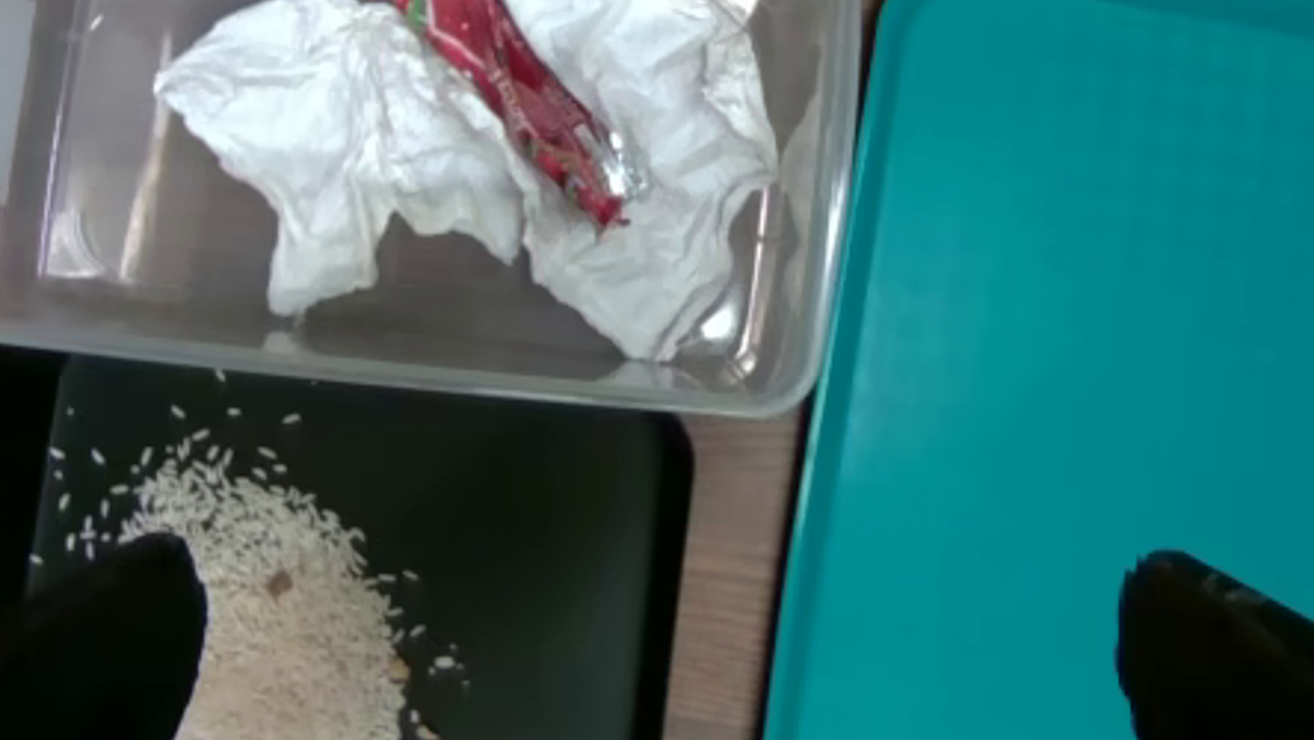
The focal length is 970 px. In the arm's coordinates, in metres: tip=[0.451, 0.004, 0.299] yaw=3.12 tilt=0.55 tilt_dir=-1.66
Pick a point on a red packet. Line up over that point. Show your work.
Red packet: pixel (448, 4)
Going straight down, the gripper lands at: (631, 416)
Error right in the image ≈ -0.071 m
Error up in the image ≈ 0.150 m
Image right, in the arm's axes = (cos(yaw), sin(yaw)) = (cos(3.12), sin(3.12)) = (-1.000, 0.022)
Image up, in the arm's axes = (-sin(yaw), cos(yaw)) = (-0.022, -1.000)
Move = error right × image right + error up × image up = -0.071 × (-1.000, 0.022) + 0.150 × (-0.022, -1.000) = (0.068, -0.152) m
New position = tip + move = (0.451, 0.004) + (0.068, -0.152) = (0.519, -0.148) m
Length of the move = √(0.068² + (-0.152)²) = 0.167 m
Lined up already (within 0.02 m)? 0.167 ≥ 0.02, so no
